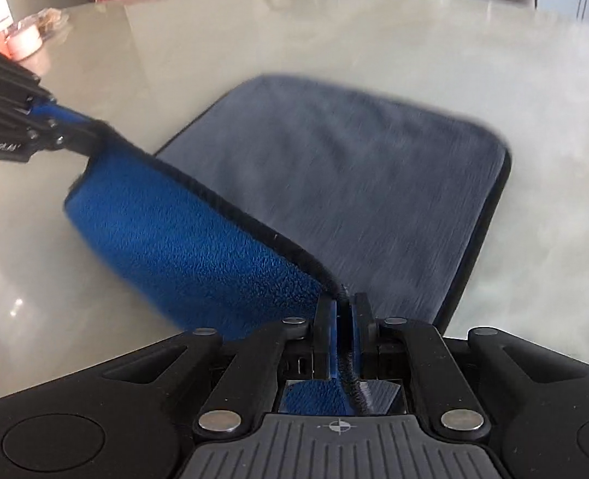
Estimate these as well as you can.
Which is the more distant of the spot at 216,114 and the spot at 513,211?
spot at 216,114
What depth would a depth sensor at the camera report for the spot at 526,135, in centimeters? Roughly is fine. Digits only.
31
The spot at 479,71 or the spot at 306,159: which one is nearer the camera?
spot at 306,159
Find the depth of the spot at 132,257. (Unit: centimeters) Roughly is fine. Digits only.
22
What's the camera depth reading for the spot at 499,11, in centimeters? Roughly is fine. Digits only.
50
